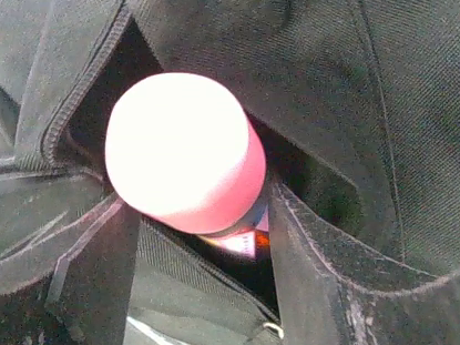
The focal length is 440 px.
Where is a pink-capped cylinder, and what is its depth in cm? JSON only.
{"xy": [185, 150], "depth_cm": 10.6}
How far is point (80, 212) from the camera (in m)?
0.141
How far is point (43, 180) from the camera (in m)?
0.128
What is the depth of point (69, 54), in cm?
12.0
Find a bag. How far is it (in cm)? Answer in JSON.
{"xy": [417, 33], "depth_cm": 12.7}
